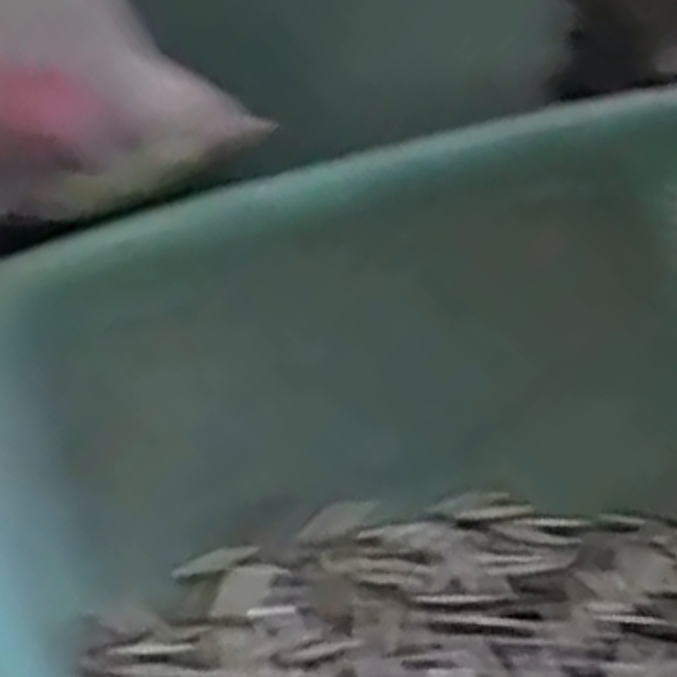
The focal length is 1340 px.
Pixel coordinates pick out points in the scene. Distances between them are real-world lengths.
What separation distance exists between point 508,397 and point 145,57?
0.363 meters

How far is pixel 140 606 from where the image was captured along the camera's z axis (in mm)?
461

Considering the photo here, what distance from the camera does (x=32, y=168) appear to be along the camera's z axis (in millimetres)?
779

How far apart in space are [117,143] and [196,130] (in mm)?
68

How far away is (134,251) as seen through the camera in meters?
0.384

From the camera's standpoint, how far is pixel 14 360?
1.269 feet

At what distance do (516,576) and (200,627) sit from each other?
11.6cm

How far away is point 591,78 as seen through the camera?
92.9 cm

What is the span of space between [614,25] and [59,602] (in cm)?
55.4

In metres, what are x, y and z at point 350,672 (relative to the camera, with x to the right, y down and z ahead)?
(0.004, 0.115, 0.457)

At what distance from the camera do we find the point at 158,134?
0.806 meters

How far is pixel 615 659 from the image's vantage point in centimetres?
48.0

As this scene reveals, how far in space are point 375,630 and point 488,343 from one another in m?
0.132

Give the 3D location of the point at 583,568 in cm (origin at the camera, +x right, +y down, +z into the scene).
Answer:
(9.1, 8.5, 49.4)

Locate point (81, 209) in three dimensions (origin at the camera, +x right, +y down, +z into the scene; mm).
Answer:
(-152, -76, 798)

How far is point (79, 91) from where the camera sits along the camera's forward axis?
75.8 cm

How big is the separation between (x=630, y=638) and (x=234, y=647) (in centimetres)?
14.4

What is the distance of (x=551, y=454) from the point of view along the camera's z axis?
1.870ft
